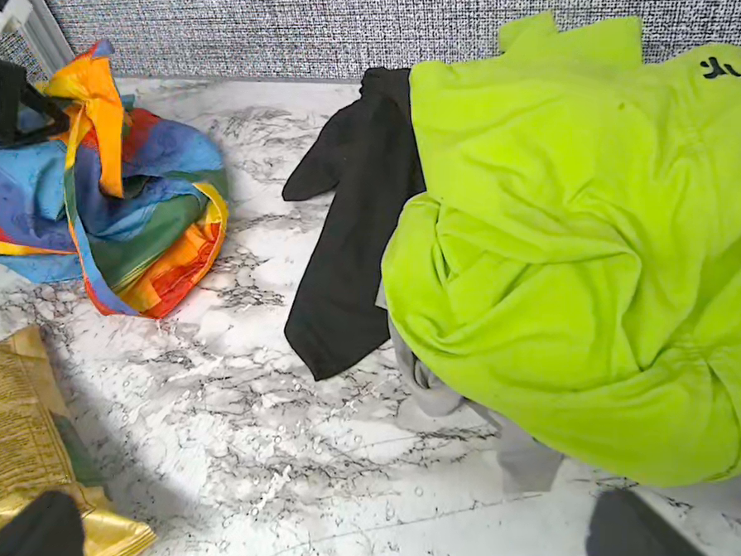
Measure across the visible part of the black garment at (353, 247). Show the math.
True size ≈ 23.2 cm
Edges: (351, 104), (356, 362)
Size in pixels = √((356 - 351)² + (362 - 104)²) = 258 px
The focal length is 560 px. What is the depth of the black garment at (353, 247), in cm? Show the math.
Distance = focal length · true size / size in pixels = 560 · 23.2 / 258 = 50.4 cm
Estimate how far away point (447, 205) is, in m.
0.390
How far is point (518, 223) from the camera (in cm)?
34.3
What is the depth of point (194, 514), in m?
0.380
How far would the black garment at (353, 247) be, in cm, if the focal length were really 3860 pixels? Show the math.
Distance = focal length · true size / size in pixels = 3860 · 23.2 / 258 = 347.1 cm
